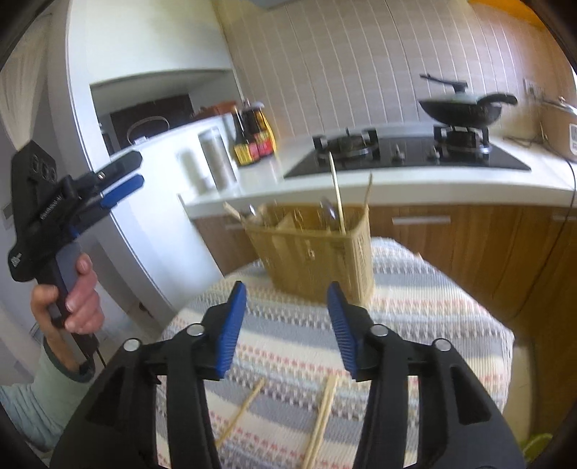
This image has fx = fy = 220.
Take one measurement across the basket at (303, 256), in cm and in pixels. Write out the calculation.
True span ≈ 15.8 cm
Opposite edges: (308, 204), (308, 299)
Span in pixels = 299 - 204 = 95 px
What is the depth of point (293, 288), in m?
0.378
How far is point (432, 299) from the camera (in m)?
0.276
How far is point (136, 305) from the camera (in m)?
1.047
